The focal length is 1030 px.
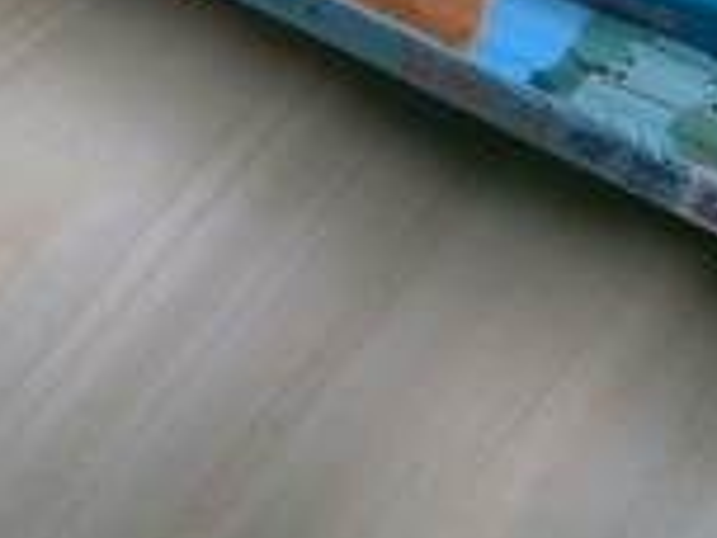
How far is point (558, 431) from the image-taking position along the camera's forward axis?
5.75 inches

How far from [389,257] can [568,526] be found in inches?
1.81

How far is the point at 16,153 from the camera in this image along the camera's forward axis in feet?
0.531

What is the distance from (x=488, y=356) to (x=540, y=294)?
0.043ft

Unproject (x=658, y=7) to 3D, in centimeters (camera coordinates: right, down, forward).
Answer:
(3.9, -3.4, 13.2)

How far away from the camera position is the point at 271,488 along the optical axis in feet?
0.460

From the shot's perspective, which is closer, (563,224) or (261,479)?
(261,479)

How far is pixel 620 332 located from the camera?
0.153 metres

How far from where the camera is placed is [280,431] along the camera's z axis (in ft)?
0.472

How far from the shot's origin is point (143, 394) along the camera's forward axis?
0.145 meters

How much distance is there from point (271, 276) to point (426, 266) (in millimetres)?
24

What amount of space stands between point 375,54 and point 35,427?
0.070m

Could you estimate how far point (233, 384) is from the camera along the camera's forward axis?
0.481 ft

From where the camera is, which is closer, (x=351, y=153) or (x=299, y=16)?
(x=299, y=16)

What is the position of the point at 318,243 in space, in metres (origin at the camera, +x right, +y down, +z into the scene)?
(-0.006, -0.004, 0.157)

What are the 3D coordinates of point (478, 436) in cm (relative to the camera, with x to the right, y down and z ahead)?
(1.6, 2.3, 14.5)

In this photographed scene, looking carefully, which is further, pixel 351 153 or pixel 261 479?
pixel 351 153

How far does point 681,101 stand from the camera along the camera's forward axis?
0.425 feet

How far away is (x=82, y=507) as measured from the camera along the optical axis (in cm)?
13.8

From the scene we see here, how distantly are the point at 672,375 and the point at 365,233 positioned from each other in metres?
0.049

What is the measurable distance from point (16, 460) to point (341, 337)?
1.91 inches
